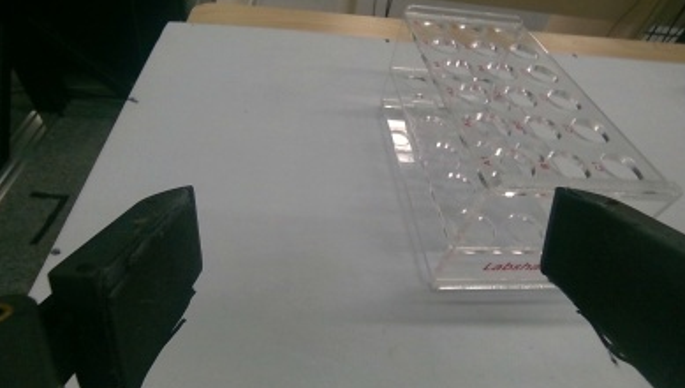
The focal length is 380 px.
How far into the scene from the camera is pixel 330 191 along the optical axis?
22.3 cm

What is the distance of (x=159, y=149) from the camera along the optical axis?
0.228 m

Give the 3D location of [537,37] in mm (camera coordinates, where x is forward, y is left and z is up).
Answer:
(478, -240, 192)

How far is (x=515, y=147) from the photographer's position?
15.9cm

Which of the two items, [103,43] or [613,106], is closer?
[613,106]

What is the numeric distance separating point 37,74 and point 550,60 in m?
1.424

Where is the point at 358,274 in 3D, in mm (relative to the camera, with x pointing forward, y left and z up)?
(187, -8, -39)

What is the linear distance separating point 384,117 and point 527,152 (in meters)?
0.137

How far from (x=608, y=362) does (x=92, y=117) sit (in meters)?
1.493

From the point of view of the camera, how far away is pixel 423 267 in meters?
0.196

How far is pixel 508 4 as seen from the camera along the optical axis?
146.9 cm

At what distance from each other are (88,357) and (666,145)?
392mm

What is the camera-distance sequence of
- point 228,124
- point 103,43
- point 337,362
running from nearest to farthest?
point 337,362
point 228,124
point 103,43

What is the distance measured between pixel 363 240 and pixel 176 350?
0.101m

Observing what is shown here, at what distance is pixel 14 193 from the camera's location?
1.008m

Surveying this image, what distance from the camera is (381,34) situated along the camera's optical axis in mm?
422

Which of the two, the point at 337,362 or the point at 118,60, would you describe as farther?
the point at 118,60

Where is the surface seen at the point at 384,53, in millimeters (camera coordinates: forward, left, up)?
(350, -38, 127)

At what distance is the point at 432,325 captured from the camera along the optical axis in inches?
6.85

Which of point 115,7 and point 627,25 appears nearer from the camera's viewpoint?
point 115,7

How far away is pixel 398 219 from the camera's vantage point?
8.48 inches

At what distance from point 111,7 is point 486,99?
4.153 ft

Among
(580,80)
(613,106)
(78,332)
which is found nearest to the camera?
(78,332)
